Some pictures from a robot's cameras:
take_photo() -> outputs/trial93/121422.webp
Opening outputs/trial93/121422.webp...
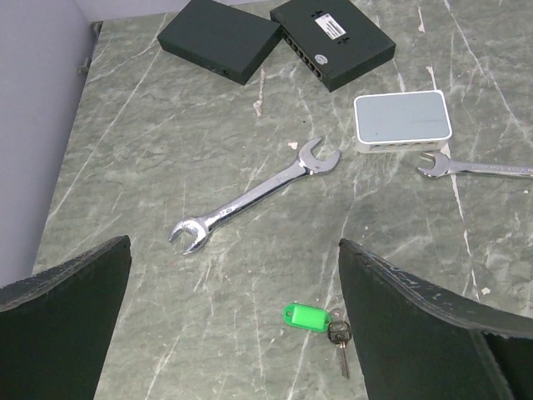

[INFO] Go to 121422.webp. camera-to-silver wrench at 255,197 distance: 17 inches.
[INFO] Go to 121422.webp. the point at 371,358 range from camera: 4 inches.
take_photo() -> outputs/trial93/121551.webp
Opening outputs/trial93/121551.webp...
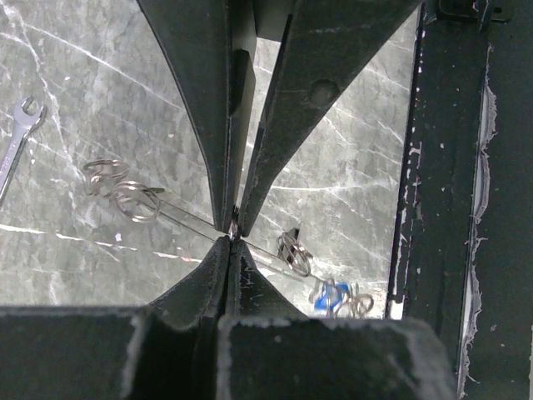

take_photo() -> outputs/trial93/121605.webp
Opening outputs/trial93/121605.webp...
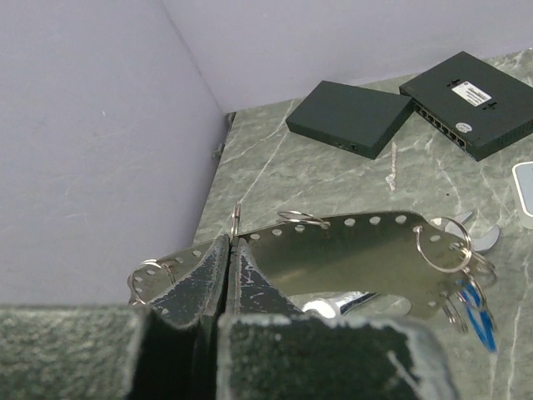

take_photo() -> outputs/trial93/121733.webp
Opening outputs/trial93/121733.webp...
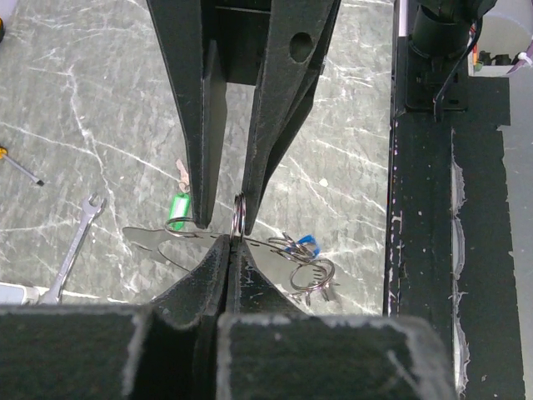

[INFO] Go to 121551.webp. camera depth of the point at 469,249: 13 inches.
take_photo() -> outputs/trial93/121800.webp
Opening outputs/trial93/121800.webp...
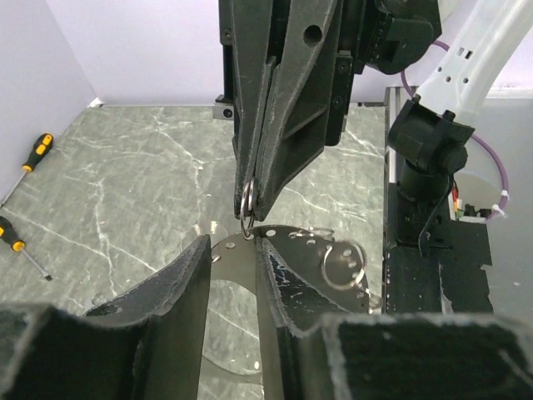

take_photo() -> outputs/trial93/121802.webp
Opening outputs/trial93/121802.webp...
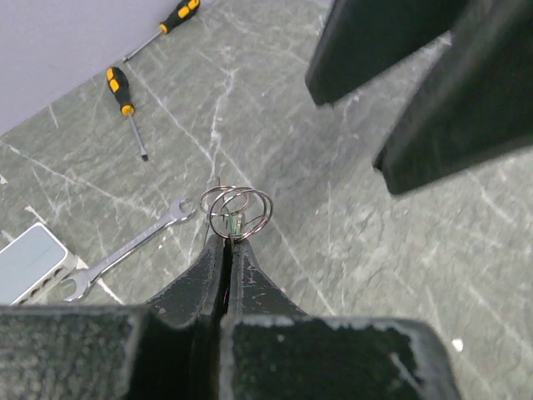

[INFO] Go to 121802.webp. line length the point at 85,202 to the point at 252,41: 15 inches.
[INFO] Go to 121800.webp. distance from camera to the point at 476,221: 20 inches.
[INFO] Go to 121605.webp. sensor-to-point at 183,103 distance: 23 inches.
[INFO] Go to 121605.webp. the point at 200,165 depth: 24 inches.
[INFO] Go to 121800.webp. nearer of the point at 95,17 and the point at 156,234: The point at 156,234.
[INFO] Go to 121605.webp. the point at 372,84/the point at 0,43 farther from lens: The point at 372,84.
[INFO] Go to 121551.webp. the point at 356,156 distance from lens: 14 inches.
